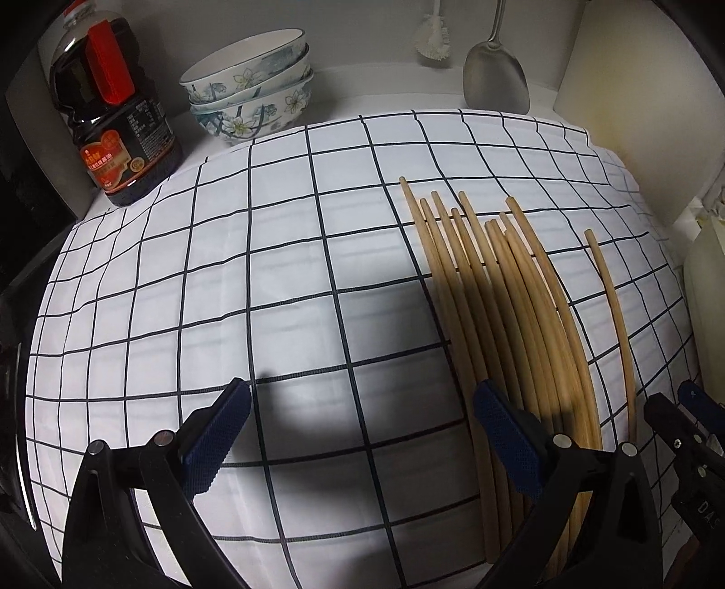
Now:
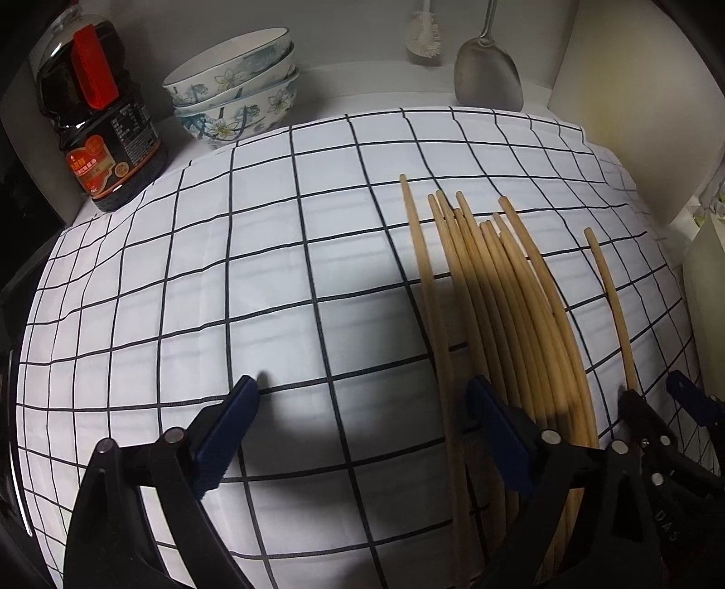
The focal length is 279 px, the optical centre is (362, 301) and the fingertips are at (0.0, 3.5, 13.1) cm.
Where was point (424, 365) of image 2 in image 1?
[438, 353]
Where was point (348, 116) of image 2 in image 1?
[362, 117]
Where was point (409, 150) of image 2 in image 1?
[421, 151]
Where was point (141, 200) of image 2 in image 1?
[157, 194]
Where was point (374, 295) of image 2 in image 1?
[389, 288]
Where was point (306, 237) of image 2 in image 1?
[325, 232]
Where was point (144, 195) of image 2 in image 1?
[160, 190]
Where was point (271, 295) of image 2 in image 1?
[292, 286]
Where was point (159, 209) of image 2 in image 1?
[177, 204]
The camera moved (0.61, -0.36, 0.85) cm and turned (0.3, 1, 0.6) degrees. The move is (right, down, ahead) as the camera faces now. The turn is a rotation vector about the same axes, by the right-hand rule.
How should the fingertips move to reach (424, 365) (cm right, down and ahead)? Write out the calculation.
Match in image 1: (438, 353)
Lens distortion: too large to triangulate
Depth by eye ≈ 12.2 cm
Right of the camera = (x - centre x) × depth / focal length = (424 - 362) × 12.2 / 279 = 2.7 cm
Down from the camera = (y - centre y) × depth / focal length = (365 - 301) × 12.2 / 279 = 2.8 cm
From the fingertips = (right, down, depth) - fingertips = (2.7, 2.8, 12.2) - (0.0, 3.5, 13.1) = (2.7, -0.7, -0.9) cm
Between the fingers? maybe
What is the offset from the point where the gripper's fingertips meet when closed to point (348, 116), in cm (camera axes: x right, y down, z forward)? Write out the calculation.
Match in image 1: (362, 117)
Lens distortion: too large to triangulate
Depth by eye ≈ 19.1 cm
Right of the camera ≈ -1.1 cm
Down from the camera ≈ -15.2 cm
From the fingertips = (right, down, depth) - fingertips = (-1.1, -15.2, 19.1) - (0.0, 3.5, 13.1) = (-1.1, -18.7, 6.0) cm
Between the fingers? no
